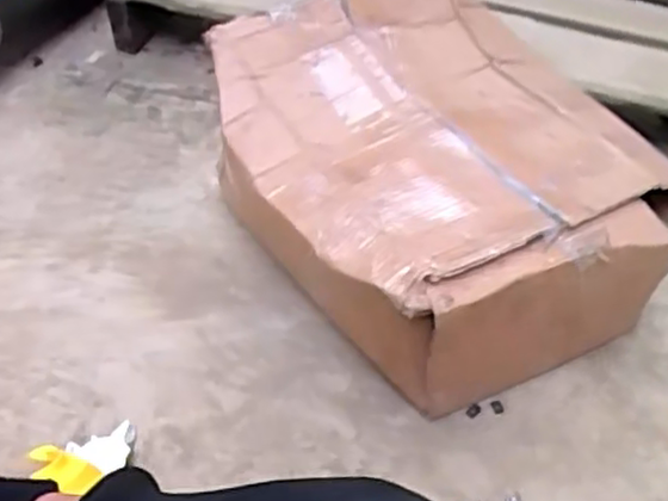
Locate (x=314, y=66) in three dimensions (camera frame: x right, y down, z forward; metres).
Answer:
(-0.020, -0.205, 0.942)

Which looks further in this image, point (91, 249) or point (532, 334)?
point (91, 249)

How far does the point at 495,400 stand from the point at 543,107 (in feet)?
1.10

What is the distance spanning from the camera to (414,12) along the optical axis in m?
1.00

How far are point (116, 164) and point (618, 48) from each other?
723 mm

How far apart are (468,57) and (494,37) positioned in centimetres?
8.1

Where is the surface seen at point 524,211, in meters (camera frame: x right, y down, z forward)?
(0.185, -0.038, 0.789)

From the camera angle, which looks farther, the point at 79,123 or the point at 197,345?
the point at 79,123

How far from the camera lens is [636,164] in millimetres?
862

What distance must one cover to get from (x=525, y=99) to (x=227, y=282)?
16.17 inches

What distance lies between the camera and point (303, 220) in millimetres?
822

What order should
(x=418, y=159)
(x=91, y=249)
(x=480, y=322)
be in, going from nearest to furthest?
(x=480, y=322)
(x=418, y=159)
(x=91, y=249)

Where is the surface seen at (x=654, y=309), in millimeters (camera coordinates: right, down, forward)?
(394, 72, 979)

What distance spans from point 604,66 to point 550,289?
46.9 centimetres

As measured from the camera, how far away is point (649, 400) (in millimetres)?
894

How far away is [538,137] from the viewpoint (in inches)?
35.09

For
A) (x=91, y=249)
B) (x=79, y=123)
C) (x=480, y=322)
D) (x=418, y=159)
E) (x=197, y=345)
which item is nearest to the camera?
(x=480, y=322)

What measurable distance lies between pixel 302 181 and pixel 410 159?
11.2 centimetres

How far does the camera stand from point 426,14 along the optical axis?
1002 mm

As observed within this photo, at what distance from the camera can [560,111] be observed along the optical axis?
3.040 feet

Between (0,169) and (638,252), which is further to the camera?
(0,169)

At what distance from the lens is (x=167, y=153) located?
1.17 meters

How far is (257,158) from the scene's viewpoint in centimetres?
86.5
